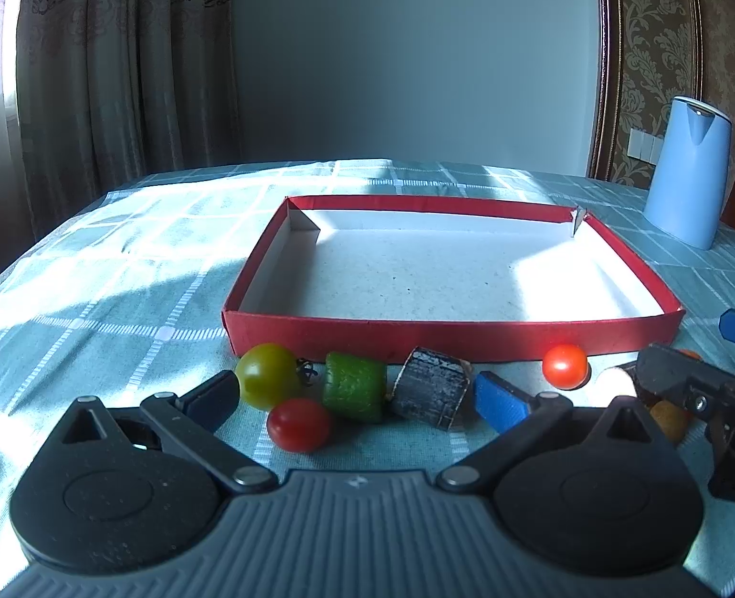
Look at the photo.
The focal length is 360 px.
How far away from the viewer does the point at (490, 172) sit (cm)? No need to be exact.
58 cm.
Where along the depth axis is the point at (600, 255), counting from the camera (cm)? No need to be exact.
30 cm.
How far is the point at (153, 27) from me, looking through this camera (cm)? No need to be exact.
61 cm.
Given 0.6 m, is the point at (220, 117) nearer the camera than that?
Nope.
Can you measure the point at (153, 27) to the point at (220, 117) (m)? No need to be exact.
0.49 m.
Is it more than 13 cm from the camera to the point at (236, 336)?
Yep.
